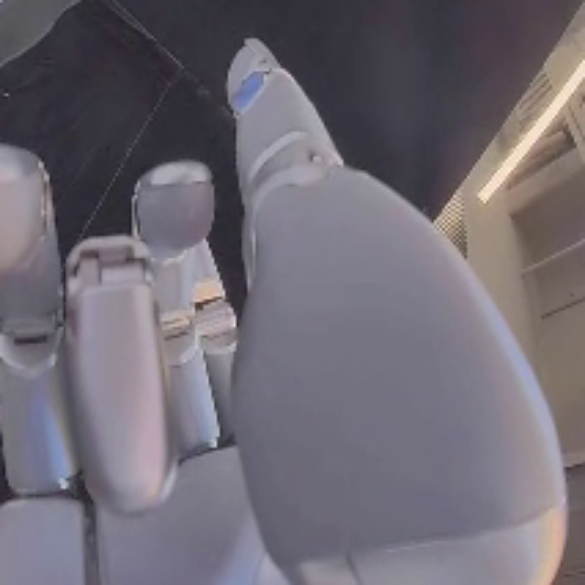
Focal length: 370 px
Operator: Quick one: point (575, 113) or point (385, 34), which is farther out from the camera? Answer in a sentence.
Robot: Depth comparison of point (385, 34) and point (575, 113): the farther is point (575, 113).
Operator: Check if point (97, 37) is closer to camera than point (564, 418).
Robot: Yes
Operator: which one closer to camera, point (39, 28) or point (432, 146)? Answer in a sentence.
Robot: Comparing how far point (39, 28) and point (432, 146) are from the camera, the nearer is point (39, 28).
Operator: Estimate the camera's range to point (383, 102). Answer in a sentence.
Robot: The camera sees point (383, 102) at a depth of 1119 mm.
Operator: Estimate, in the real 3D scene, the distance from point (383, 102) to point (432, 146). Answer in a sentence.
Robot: Point (432, 146) lies at a distance from point (383, 102) of about 245 mm.
